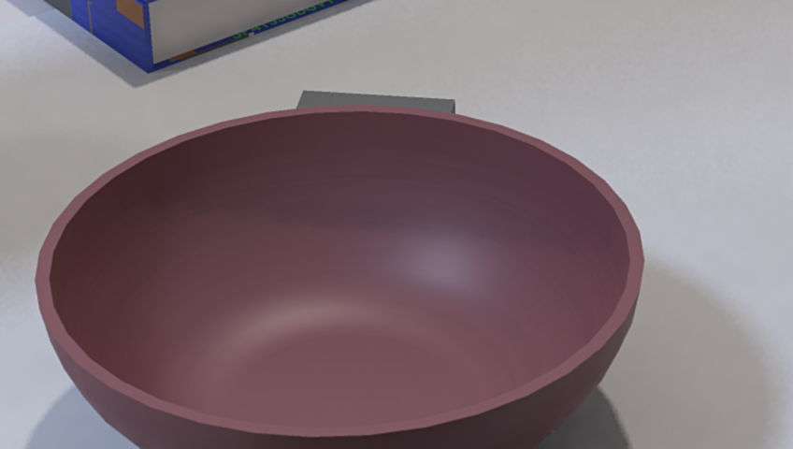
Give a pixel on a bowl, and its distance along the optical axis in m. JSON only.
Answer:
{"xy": [341, 284], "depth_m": 0.655}

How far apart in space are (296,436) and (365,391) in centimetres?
7.7

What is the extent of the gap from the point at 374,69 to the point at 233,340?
0.14m

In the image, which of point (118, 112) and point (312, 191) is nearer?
point (312, 191)

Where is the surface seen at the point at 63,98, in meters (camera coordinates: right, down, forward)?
(-0.087, -0.033, 0.748)

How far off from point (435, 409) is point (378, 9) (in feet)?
0.63

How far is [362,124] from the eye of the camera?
657 millimetres

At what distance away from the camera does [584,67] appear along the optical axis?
2.475 feet

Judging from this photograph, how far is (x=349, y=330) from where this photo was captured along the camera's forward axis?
646mm

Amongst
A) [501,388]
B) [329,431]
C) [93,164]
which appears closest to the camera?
[329,431]

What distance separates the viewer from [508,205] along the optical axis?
648 mm

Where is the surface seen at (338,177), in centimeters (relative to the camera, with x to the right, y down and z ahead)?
(-1.3, -1.1, 66.0)

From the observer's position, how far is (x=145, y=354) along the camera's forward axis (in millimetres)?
627

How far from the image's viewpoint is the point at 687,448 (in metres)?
0.61

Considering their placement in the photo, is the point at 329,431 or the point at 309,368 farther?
the point at 309,368

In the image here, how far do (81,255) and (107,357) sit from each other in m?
0.02

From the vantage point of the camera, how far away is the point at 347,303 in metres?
0.65

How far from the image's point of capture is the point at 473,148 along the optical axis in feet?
2.13
